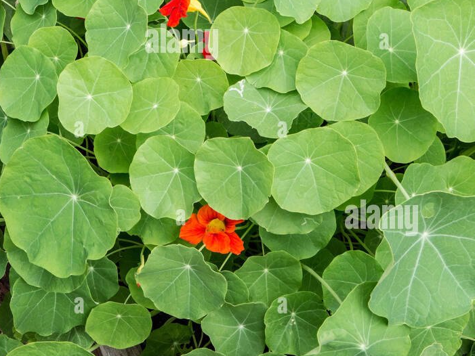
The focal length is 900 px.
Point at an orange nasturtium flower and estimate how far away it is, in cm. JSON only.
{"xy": [212, 232], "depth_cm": 70.9}
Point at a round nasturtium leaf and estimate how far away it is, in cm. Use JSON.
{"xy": [57, 206], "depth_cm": 73.8}
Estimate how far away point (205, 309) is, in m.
0.718
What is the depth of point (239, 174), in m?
0.716
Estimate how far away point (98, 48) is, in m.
0.754
